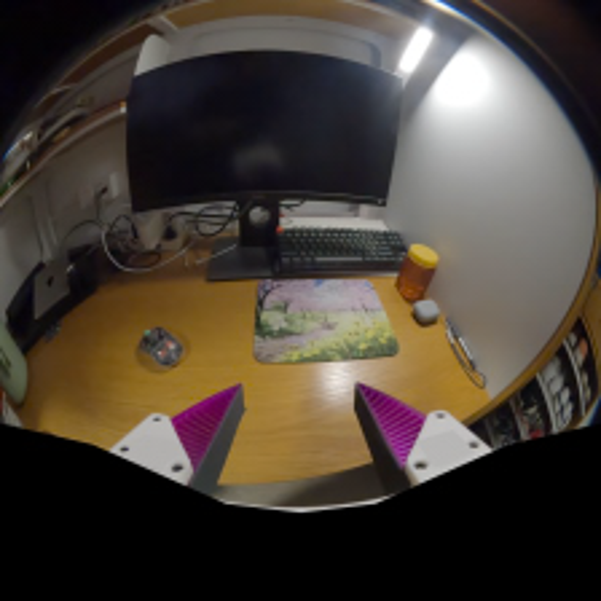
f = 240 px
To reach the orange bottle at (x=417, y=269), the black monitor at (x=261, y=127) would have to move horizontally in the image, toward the right.
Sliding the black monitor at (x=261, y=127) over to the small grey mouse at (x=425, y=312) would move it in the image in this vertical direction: down.
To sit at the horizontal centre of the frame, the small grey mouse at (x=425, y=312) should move left.
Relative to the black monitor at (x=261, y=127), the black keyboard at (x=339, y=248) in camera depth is farther.
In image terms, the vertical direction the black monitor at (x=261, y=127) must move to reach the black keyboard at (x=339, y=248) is down.
